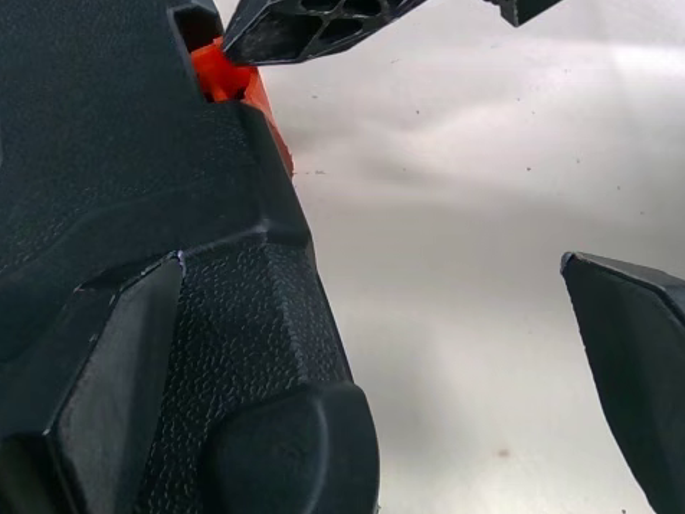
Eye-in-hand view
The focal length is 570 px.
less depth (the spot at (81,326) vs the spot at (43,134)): the spot at (81,326)
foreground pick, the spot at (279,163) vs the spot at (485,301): the spot at (279,163)
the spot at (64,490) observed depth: 6.2 cm
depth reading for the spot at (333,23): 13.0 cm
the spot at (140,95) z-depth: 13.0 cm
